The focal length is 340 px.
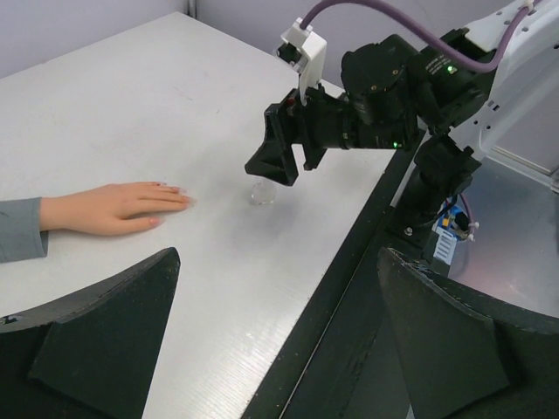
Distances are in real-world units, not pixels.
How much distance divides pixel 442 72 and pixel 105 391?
34.3 centimetres

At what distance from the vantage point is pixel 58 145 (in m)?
0.565

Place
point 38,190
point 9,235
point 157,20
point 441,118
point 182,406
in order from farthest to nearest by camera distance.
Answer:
1. point 157,20
2. point 38,190
3. point 9,235
4. point 182,406
5. point 441,118

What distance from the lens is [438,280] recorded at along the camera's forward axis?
0.107 meters

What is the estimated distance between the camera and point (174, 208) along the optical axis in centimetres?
51.7

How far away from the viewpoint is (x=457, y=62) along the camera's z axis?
29.4 cm

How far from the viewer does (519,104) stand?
44.1 centimetres

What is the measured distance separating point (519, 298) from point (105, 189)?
65.7 cm

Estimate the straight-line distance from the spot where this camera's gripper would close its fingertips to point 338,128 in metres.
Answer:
0.263

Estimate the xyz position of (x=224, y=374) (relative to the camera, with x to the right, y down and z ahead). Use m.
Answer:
(-0.067, 0.189, 0.404)

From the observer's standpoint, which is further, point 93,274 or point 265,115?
point 93,274

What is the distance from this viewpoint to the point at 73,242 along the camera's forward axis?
0.466 meters

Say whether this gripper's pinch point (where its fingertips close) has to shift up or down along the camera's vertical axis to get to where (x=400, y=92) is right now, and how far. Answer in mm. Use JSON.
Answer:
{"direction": "up", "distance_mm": 130}

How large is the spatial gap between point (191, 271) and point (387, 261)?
1.244 feet

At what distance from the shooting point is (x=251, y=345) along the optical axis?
430 mm

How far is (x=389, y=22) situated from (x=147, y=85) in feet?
1.754

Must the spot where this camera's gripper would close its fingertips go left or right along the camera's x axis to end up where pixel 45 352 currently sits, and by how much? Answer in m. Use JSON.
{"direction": "left", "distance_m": 0.044}

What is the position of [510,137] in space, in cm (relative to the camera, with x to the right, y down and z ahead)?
(51.6, -17.4, 76.2)

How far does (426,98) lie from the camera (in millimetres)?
321

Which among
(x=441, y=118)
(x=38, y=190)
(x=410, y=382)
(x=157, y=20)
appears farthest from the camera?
(x=157, y=20)

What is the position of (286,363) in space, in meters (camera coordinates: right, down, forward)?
(0.006, 0.185, 0.425)

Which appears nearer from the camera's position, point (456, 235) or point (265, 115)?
point (265, 115)

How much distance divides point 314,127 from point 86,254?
34.5 centimetres

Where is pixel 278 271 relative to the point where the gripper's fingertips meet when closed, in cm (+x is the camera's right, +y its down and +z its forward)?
(-0.3, 6.6, 34.9)

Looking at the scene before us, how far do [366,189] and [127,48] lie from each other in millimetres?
627

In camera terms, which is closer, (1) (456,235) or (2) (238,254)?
(2) (238,254)

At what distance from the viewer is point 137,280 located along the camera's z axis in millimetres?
107
